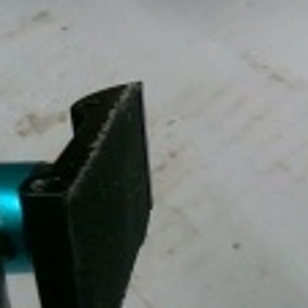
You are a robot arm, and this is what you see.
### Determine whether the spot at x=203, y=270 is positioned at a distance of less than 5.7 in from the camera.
No

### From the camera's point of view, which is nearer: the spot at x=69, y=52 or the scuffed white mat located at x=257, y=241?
The scuffed white mat located at x=257, y=241

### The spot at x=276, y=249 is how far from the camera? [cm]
18.7 cm

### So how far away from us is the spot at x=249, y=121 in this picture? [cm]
22.7 cm

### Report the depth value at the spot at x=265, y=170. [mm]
209 mm

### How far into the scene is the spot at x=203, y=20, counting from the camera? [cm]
27.5 cm

